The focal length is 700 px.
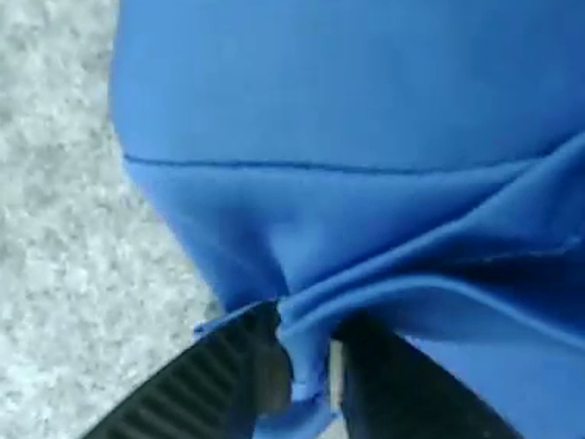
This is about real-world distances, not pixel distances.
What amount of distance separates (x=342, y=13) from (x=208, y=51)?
2.0cm

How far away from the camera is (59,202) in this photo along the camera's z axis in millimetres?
121

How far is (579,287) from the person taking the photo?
0.388 feet

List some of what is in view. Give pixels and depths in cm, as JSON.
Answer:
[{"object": "blue shirt", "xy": [467, 39], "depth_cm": 10.2}]

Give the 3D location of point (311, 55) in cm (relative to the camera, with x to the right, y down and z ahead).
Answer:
(0.3, -2.4, 10.4)

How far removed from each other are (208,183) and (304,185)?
0.015m

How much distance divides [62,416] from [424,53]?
0.097 meters

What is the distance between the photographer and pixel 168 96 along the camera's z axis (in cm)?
10.7

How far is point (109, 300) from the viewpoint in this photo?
0.128 meters

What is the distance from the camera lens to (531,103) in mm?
105

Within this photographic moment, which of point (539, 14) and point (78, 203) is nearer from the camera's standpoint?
point (539, 14)

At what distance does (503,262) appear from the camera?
11.8 cm

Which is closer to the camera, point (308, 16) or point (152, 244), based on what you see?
point (308, 16)

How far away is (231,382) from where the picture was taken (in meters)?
0.106

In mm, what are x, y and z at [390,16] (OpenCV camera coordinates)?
(14, -30, 101)

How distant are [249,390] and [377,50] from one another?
0.185 feet

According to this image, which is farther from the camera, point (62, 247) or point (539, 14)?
point (62, 247)

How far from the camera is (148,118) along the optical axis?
10.9 cm
